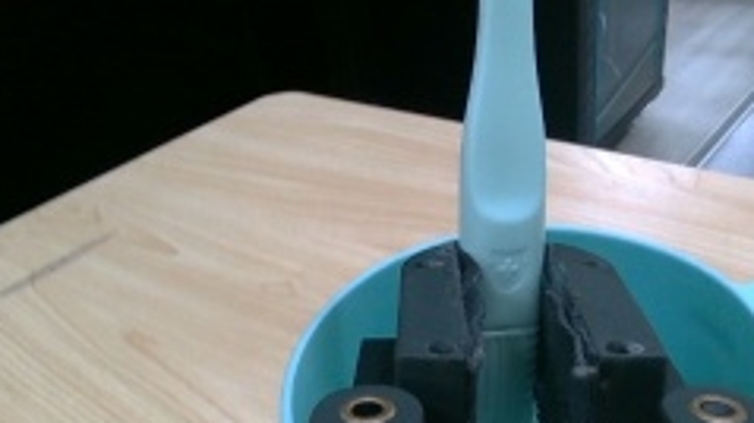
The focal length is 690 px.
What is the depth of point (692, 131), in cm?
190.5
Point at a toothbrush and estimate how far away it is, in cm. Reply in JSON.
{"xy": [500, 197], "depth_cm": 9.5}
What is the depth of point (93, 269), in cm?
34.8
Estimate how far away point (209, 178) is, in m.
0.423
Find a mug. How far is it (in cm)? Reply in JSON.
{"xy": [752, 336], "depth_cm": 10.9}
